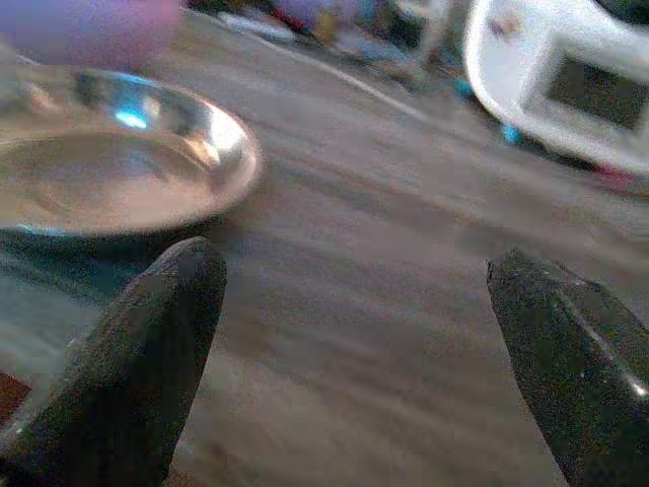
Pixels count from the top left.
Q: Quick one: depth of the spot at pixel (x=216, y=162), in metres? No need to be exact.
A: The camera is 0.21 metres from the spot at pixel (x=216, y=162).
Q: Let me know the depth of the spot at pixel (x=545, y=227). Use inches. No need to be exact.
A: It's 10 inches away.
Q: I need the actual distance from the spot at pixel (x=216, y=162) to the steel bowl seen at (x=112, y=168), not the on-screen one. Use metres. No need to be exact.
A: Somewhere around 0.05 metres.
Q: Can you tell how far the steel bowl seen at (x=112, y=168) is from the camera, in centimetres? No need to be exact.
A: Roughly 20 centimetres.
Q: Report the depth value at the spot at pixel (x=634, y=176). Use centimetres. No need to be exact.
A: Depth: 37 centimetres.
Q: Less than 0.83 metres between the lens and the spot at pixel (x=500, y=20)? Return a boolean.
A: true
